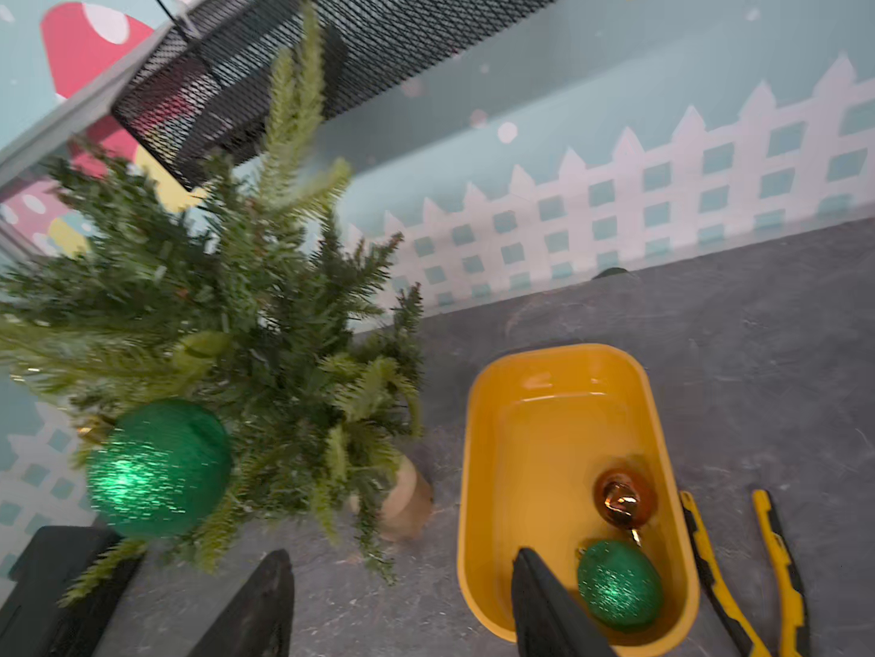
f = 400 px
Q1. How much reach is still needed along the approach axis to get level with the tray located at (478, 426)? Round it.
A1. around 28 centimeters

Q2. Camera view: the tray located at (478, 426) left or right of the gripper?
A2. right

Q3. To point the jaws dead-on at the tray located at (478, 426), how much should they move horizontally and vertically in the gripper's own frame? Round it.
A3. right 7 centimeters / down 16 centimeters

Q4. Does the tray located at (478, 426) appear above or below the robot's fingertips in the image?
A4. above

